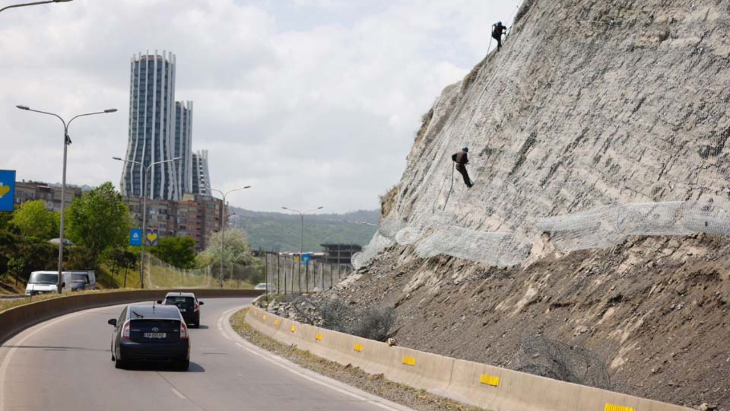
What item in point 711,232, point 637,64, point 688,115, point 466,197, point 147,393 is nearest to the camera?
point 147,393

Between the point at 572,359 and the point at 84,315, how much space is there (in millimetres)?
28491

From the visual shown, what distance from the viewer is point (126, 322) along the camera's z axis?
63.6ft

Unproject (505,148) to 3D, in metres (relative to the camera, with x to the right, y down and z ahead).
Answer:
(5.18, -2.12, 32.75)

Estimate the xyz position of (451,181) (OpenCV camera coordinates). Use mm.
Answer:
(3533, -968, 36219)

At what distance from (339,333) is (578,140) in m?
10.8

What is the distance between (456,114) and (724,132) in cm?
2257

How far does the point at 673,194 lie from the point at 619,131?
450 centimetres

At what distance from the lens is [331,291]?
3938cm

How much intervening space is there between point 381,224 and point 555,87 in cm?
1334

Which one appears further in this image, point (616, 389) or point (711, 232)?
point (711, 232)

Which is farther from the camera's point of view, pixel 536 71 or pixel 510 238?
pixel 536 71

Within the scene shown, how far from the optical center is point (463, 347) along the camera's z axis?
23.3m

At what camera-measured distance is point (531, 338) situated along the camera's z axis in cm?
1872

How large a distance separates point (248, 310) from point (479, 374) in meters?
28.2

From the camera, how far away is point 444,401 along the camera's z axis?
48.5ft

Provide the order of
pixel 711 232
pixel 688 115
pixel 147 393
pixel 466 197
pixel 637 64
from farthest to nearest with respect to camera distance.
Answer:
pixel 466 197 > pixel 637 64 > pixel 688 115 > pixel 711 232 > pixel 147 393

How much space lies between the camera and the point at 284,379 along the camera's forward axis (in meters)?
18.2

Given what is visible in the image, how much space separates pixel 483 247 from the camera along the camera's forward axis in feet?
95.4

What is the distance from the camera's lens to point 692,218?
65.6 feet

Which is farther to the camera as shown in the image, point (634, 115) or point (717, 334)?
point (634, 115)

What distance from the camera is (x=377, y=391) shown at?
1669 cm

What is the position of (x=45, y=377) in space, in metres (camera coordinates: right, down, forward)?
(-6.10, 3.28, 16.91)
